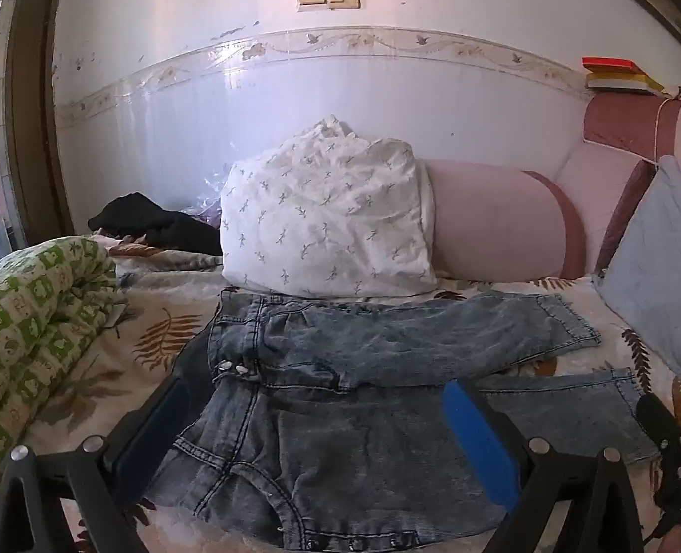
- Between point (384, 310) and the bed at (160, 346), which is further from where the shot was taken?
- Point (384, 310), it's more distant.
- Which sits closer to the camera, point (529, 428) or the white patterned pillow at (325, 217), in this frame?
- Closer: point (529, 428)
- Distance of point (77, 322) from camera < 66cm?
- Yes.
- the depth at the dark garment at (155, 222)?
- It's 58.1cm away.
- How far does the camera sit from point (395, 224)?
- 51.8cm.
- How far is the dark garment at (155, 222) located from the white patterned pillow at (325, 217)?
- Looks like 39.4cm.
